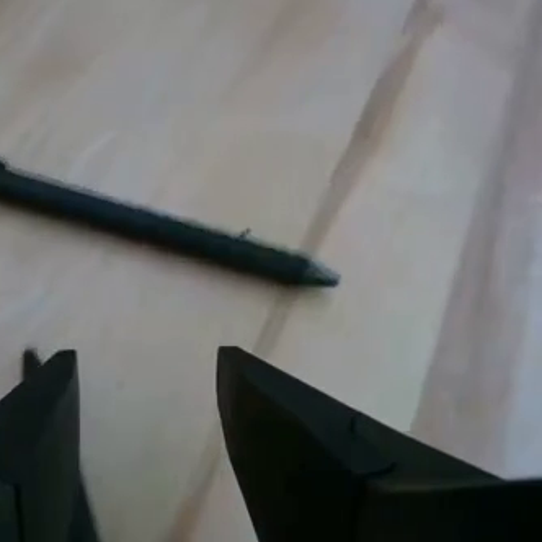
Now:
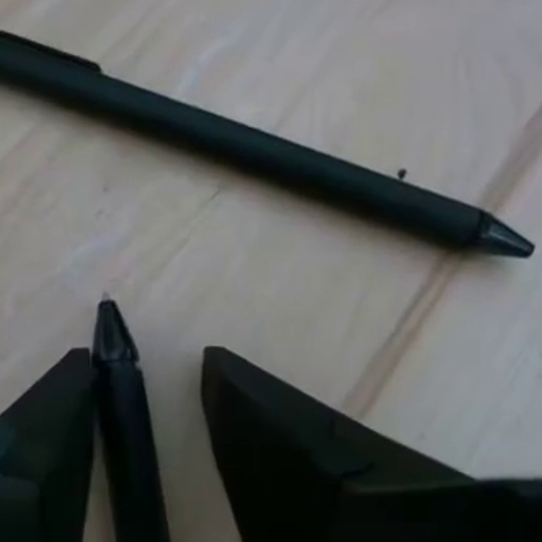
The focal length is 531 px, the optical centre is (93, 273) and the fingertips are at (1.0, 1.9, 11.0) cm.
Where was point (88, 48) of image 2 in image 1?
out of view
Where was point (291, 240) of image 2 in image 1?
[170, 289]
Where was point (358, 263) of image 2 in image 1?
[219, 302]
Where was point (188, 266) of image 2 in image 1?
[92, 317]
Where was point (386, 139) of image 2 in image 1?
[230, 208]
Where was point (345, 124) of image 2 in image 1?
[197, 198]
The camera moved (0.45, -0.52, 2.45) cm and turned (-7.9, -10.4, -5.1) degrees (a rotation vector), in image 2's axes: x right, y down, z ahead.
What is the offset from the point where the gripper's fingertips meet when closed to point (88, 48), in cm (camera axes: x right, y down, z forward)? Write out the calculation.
Same point in image 1: out of view, so can't triangulate
Estimated depth ≈ 12.5 cm
Right of the camera = (x - centre x) · depth / focal length = (88 - 93) · 12.5 / 531 = -0.1 cm
Down from the camera = (y - centre y) · depth / focal length = (48 - 273) · 12.5 / 531 = -5.3 cm
Offset = (right, down, depth) - fingertips = (-0.1, -5.3, 12.5) - (1.0, 1.9, 11.0) = (-1.1, -7.2, 1.5) cm
Would closing now pinch that exact spot? no
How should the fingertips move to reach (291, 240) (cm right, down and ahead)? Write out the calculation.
Same point in image 1: (170, 289)
Lens distortion: small, but there's too little parallax to triangulate reliably
Estimated depth ≈ 10.9 cm
Right of the camera = (x - centre x) · depth / focal length = (291 - 93) · 10.9 / 531 = 4.1 cm
Down from the camera = (y - centre y) · depth / focal length = (240 - 273) · 10.9 / 531 = -0.7 cm
Offset = (right, down, depth) - fingertips = (4.1, -0.7, 10.9) - (1.0, 1.9, 11.0) = (3.1, -2.6, -0.1) cm
Would closing now pinch that exact spot? no
